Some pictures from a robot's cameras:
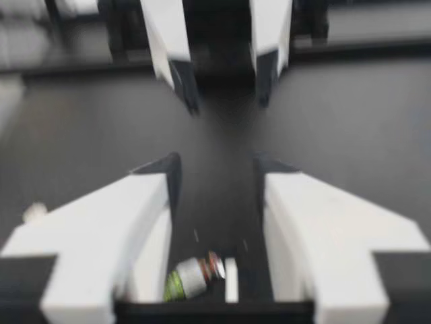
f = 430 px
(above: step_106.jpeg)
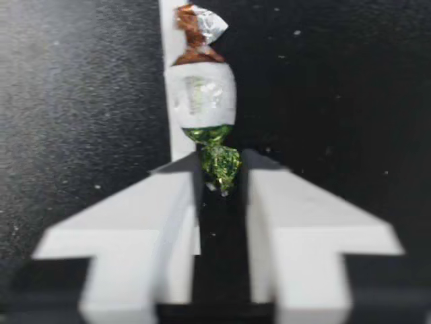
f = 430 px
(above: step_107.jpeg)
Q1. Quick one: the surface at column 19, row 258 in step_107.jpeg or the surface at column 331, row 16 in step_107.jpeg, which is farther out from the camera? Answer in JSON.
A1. {"estimate": "surface at column 19, row 258 in step_107.jpeg"}

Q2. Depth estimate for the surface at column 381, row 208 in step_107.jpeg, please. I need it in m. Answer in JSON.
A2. {"estimate_m": 0.155}

